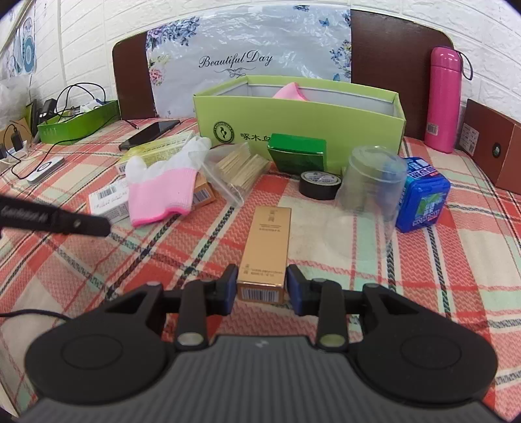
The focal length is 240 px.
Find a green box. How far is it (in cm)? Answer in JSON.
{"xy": [348, 115], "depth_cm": 23.3}
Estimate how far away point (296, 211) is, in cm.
23.6
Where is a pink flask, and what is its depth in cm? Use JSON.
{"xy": [445, 127], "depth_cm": 31.9}
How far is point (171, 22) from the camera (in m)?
0.423
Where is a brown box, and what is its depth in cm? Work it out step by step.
Pixel: (264, 257)
Edge pixels: (244, 252), (287, 256)
Size in pixels = √((287 - 244)² + (256 - 252)²) = 43 px
Actual size ≈ 2.5 cm
Depth = focal length · actual size / size in pixels = 240 · 2.5 / 43 = 14.0 cm
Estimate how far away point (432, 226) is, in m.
0.207
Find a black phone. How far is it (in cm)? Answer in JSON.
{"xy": [156, 129], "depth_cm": 45.0}
